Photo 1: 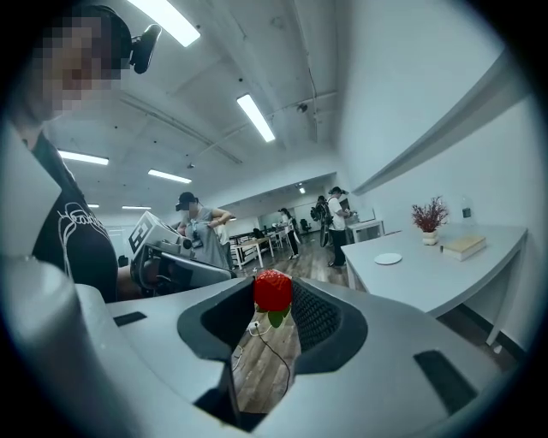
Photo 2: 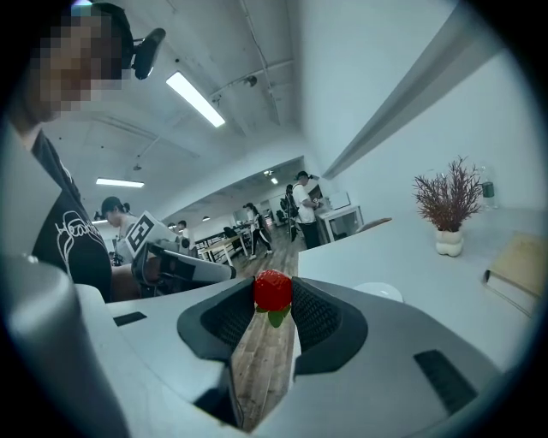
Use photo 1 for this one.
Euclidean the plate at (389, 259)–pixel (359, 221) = 1.98 m
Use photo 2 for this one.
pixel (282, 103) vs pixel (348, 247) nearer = pixel (348, 247)
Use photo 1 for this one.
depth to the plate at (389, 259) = 0.54 m
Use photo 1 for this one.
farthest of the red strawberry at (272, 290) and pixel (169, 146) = pixel (169, 146)
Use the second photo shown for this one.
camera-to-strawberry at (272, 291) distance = 0.10 m
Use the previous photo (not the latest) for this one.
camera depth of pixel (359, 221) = 2.23 m
